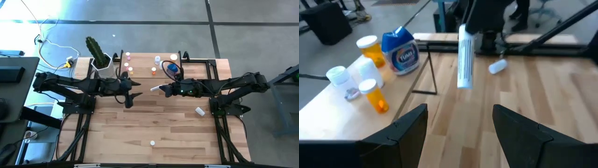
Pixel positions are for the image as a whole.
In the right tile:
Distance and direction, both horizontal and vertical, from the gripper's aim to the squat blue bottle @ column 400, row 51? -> Left 108 mm, then up 15 mm
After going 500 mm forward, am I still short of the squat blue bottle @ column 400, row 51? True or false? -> False
